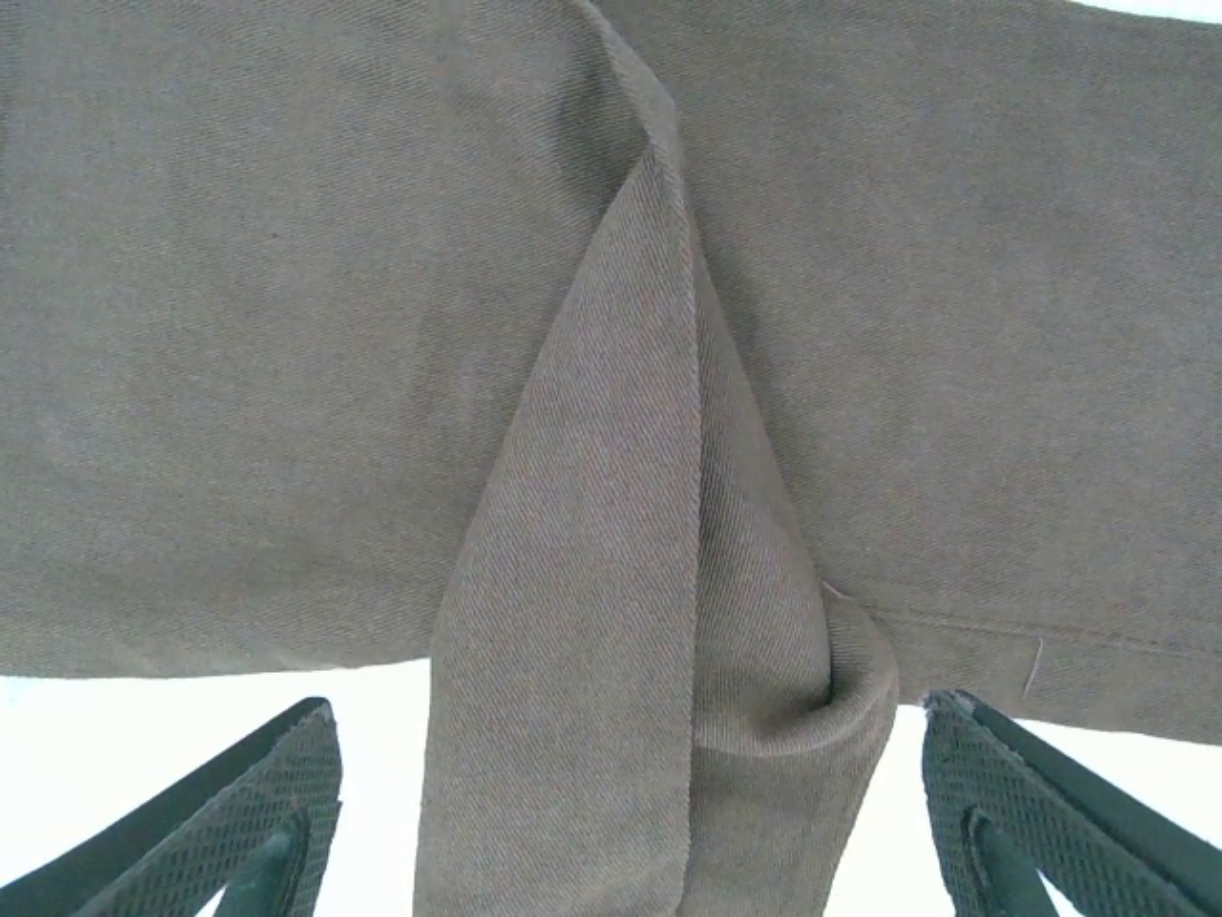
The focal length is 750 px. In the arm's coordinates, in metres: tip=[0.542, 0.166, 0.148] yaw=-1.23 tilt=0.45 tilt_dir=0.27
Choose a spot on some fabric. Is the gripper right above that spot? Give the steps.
Fabric: pixel (722, 373)
Spot straight below the gripper: (615, 594)
Gap right in the picture ≈ 0.032 m
Gap up in the picture ≈ 0.060 m
Picture right, in the arm's axes = (cos(yaw), sin(yaw)) = (cos(-1.23), sin(-1.23)) = (0.334, -0.942)
Picture up, in the arm's axes = (-sin(yaw), cos(yaw)) = (0.942, 0.334)
Move = gap right × picture right + gap up × picture up = 0.032 × (0.334, -0.942) + 0.060 × (0.942, 0.334) = (0.067, -0.010) m
New position = tip + move = (0.542, 0.166) + (0.067, -0.010) = (0.609, 0.156) m
Distance to move = √(0.067² + (-0.010)²) = 0.068 m
Lined up (within 0.02 m)? 0.068 ≥ 0.02, so no
